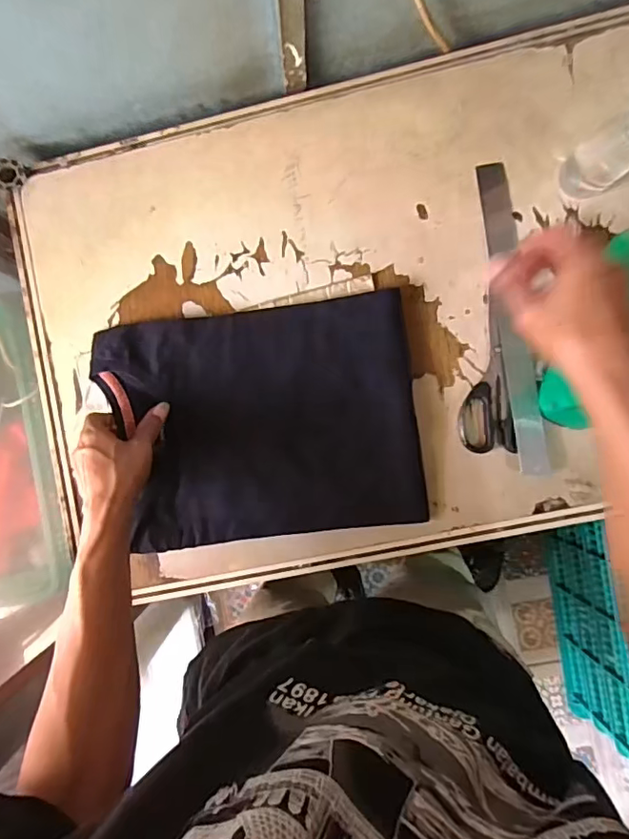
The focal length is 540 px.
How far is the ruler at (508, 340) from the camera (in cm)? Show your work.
Edges: (486, 164), (534, 474)
Real span ≈ 31.5 cm
Apparent span = sqrt((534 - 486)^2 + (474 - 164)^2) = 314 px
Depth = focal length * real span / apparent span = 540 * 31.5 / 314 = 54.2 cm
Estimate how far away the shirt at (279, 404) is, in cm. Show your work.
Edges: (89, 377), (406, 334)
Real span ≈ 32.9 cm
Apparent span = sqrt((406 - 89)^2 + (377 - 334)^2) = 320 px
Depth = focal length * real span / apparent span = 540 * 32.9 / 320 = 55.5 cm
